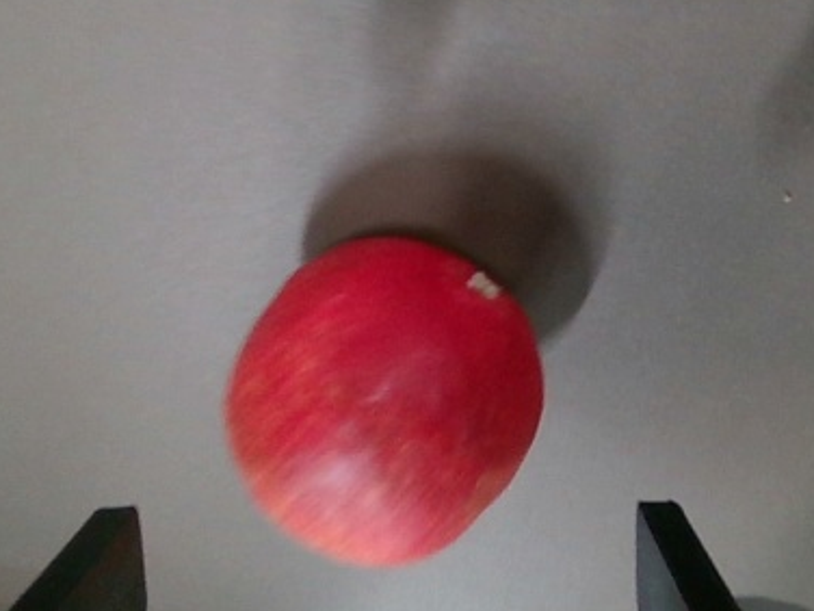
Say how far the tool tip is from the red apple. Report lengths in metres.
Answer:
0.029 meters.
